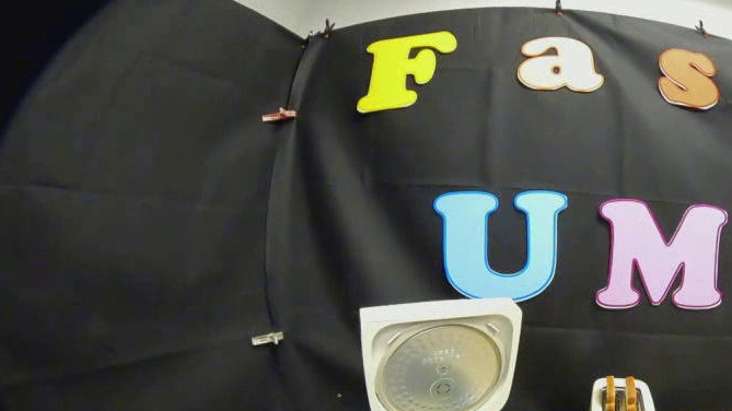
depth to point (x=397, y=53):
103.0 cm
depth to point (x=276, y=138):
111.7 cm
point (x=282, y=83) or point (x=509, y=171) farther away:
point (x=282, y=83)
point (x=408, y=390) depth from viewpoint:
45.0 cm
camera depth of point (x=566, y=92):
79.8 cm
